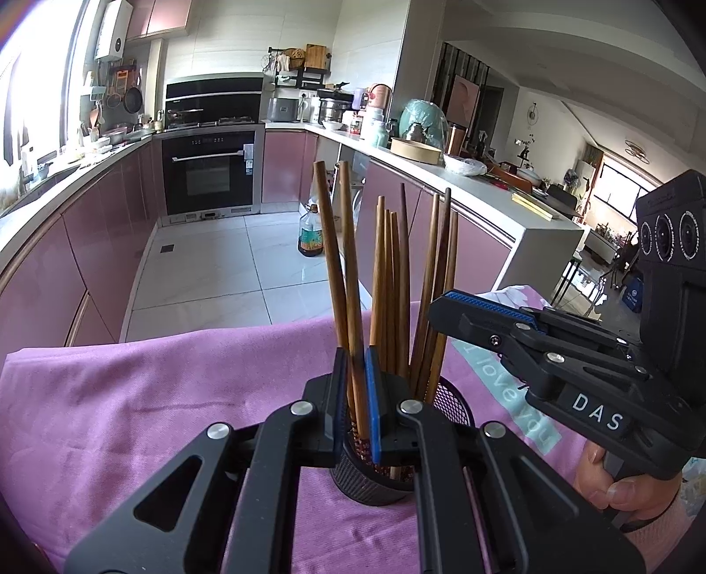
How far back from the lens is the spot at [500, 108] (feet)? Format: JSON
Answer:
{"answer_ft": 10.3}
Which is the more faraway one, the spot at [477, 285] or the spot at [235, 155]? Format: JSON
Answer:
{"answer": "spot at [235, 155]"}
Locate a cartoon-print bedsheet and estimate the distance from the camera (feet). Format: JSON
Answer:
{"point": null, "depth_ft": null}
